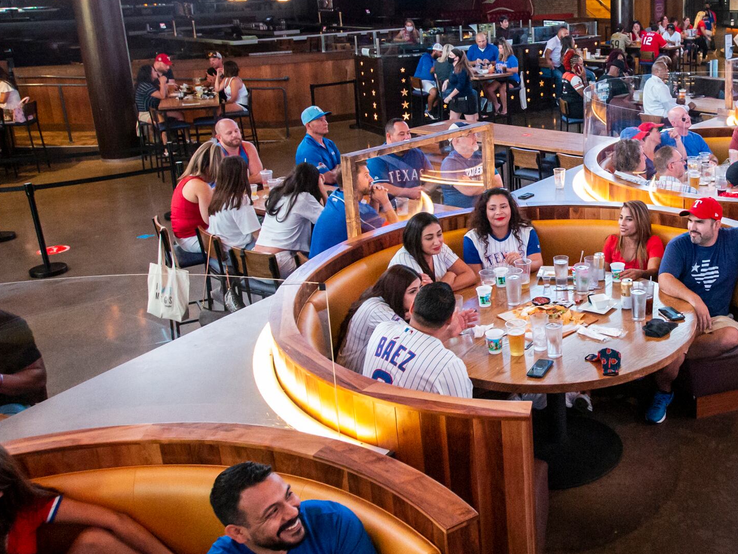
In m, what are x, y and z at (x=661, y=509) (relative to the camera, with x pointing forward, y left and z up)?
(3.87, -1.41, -1.12)

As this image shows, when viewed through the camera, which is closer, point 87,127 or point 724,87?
point 724,87

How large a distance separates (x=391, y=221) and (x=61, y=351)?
247 centimetres

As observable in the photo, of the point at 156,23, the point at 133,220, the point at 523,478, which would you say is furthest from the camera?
the point at 156,23

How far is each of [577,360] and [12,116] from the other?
425 inches

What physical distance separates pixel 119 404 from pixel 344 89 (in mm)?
11995

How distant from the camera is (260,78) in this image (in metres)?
14.5

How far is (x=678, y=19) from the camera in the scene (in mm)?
22295

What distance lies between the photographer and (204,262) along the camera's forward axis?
22.1 feet

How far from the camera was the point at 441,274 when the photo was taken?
186 inches

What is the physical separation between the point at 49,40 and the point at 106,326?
14489mm

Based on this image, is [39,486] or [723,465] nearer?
[39,486]

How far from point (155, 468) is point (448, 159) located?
3.59 metres

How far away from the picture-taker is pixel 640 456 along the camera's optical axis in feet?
14.1

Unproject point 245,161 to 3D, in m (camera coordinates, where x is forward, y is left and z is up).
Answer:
(6.57, 0.94, 0.90)

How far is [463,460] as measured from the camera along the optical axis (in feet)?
9.75

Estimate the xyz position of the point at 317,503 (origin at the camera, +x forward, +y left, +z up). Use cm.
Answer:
(255, 14, -68)

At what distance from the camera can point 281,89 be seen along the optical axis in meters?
14.5

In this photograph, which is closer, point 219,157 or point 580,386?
point 580,386

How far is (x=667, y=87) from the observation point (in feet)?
30.2

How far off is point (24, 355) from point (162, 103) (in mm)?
8003

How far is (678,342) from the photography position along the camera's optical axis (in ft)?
12.1

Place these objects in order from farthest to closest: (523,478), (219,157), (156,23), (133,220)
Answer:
(156,23) → (133,220) → (219,157) → (523,478)
